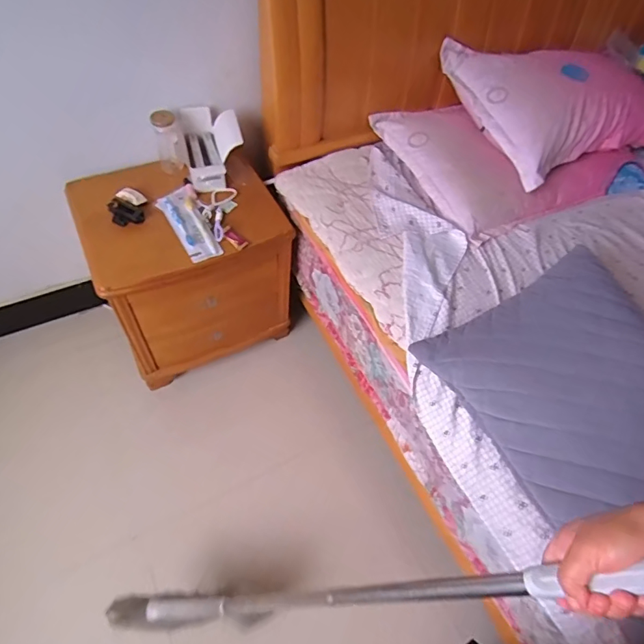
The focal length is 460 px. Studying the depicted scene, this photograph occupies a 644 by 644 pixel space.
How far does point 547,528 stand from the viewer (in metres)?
0.755

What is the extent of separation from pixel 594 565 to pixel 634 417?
0.465 m

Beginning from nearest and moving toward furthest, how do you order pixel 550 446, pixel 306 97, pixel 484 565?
pixel 550 446 → pixel 484 565 → pixel 306 97

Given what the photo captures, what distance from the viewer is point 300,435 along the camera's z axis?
5.036ft

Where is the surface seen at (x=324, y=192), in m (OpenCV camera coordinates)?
(0.006, -0.326, 1.160)

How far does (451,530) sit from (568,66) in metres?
1.158

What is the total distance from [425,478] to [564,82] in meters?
1.023

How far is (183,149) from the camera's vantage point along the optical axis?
1.148 m

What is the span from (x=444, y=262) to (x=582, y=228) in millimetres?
399

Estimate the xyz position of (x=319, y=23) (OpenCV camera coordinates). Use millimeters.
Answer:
(-5, -693, 1065)

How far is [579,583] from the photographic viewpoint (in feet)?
1.230

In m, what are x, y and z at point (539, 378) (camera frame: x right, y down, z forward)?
(0.364, 0.095, 0.768)

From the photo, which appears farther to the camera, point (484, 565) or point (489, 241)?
point (489, 241)

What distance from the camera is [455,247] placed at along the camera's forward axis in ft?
3.555

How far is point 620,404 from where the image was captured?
745mm

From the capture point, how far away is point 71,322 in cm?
176.6

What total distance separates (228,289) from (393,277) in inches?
16.87

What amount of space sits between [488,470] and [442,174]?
0.709 metres

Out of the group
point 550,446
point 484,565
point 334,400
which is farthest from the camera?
point 334,400

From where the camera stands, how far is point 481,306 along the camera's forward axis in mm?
1002

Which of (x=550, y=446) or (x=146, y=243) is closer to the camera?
(x=550, y=446)

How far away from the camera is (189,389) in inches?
56.52

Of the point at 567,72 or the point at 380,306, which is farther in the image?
the point at 567,72
